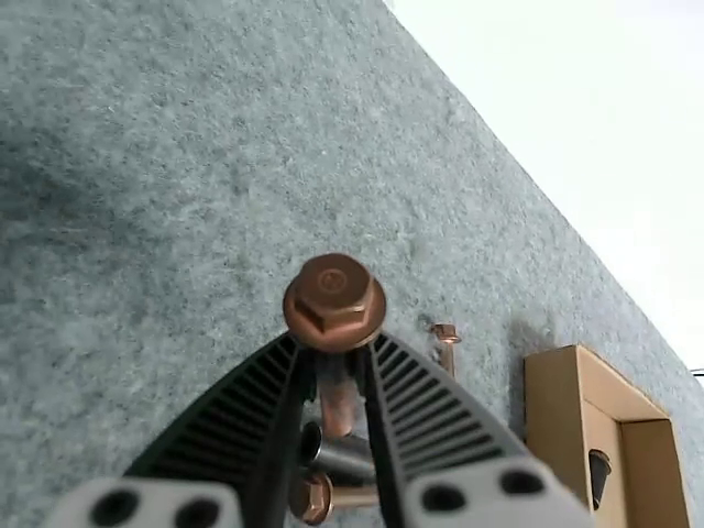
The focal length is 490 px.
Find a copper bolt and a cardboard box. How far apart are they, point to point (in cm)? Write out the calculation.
Copper bolt: at (333, 301), depth ≈ 10.3 cm
Cardboard box: at (583, 407), depth ≈ 30.1 cm
Gap in the image plane ≈ 16.4 cm
Depth gap = 30.1 - 10.3 = 19.8 cm
Total distance = sqrt(gap in the image plane^2 + depth gap^2) = sqrt(16.4^2 + 19.8^2) = 25.7 cm
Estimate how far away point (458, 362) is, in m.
0.295
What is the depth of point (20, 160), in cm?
16.5
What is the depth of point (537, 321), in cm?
38.2
